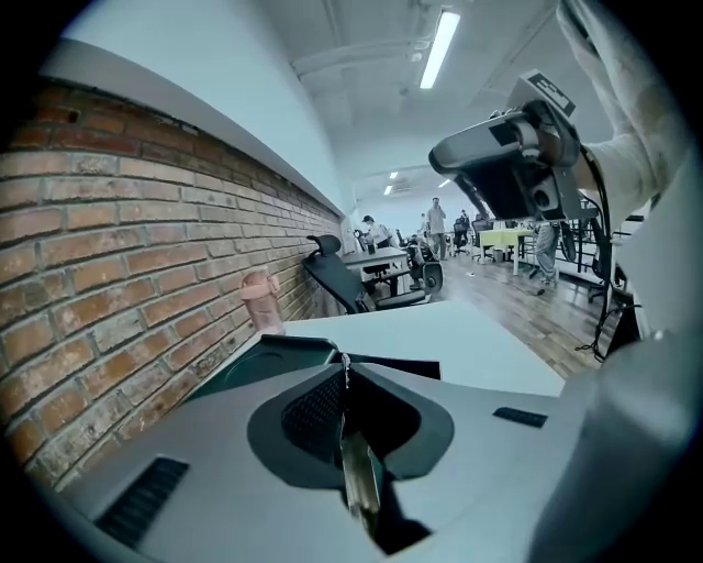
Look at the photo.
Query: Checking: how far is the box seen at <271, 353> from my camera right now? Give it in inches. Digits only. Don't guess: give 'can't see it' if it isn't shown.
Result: 8.4
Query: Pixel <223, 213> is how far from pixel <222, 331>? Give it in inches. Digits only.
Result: 15.8
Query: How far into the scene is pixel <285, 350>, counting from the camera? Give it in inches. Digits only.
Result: 8.6
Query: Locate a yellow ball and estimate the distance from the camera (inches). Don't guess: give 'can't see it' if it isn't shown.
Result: can't see it
